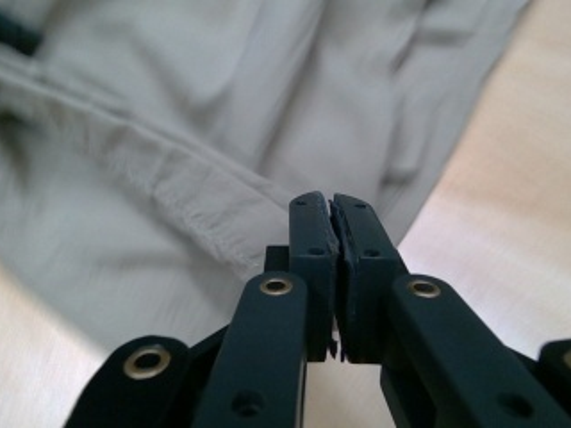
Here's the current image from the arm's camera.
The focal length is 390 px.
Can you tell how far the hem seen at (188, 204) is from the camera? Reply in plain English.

Roughly 15.9 centimeters from the viewpoint.

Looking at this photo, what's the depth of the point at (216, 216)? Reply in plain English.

Approximately 15.5 centimeters.

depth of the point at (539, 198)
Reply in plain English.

The depth is 15.7 centimeters.

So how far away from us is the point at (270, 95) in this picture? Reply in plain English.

About 18.6 centimeters from the camera.

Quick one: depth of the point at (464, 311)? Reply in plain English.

Approximately 6.6 centimeters.

